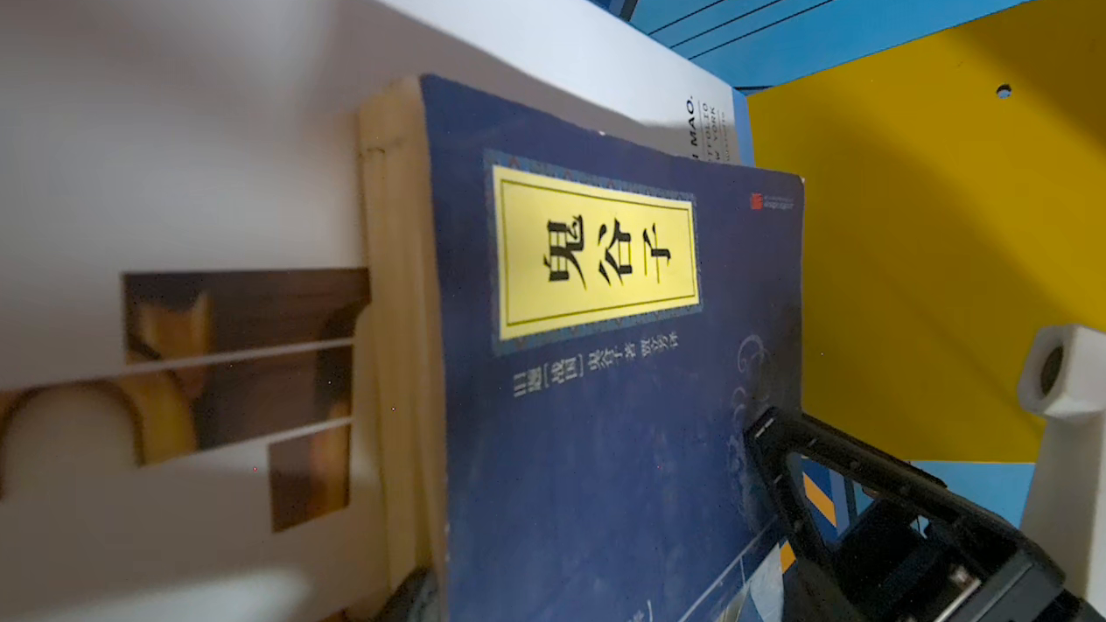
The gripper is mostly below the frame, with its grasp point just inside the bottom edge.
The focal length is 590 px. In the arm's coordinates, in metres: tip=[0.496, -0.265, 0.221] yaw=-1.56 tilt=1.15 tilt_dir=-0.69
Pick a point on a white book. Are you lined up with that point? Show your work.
White book: at (69, 113)
Where the gripper would land if it went straight down: (514, 590)
Error right in the picture ≈ -0.071 m
Error up in the picture ≈ 0.060 m
Picture right, in the arm's axes = (cos(yaw), sin(yaw)) = (cos(-1.56), sin(-1.56)) = (0.011, -1.000)
Picture up, in the arm's axes = (-sin(yaw), cos(yaw)) = (1.000, 0.011)
Move = error right × picture right + error up × picture up = -0.071 × (0.011, -1.000) + 0.060 × (1.000, 0.011) = (0.059, 0.072) m
Goal = tip + move = (0.496, -0.265) + (0.059, 0.072) = (0.555, -0.193) m
Length of the move = √(0.059² + 0.072²) = 0.093 m
Lined up (within 0.02 m)? 0.093 ≥ 0.02, so no
